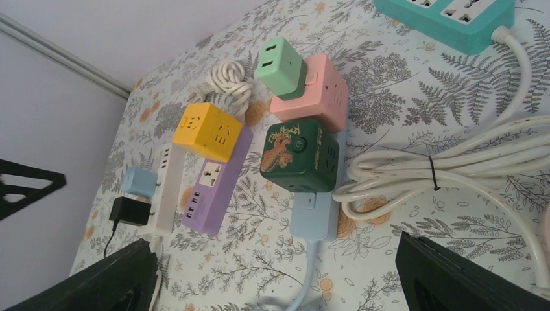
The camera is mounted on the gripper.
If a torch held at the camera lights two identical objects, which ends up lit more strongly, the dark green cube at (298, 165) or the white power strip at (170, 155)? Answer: the dark green cube
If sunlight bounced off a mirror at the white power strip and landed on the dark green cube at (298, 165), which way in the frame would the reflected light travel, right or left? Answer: right
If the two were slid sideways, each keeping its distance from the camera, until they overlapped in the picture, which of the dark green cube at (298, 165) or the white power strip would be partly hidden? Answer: the white power strip
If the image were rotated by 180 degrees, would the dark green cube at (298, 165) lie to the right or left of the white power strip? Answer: left
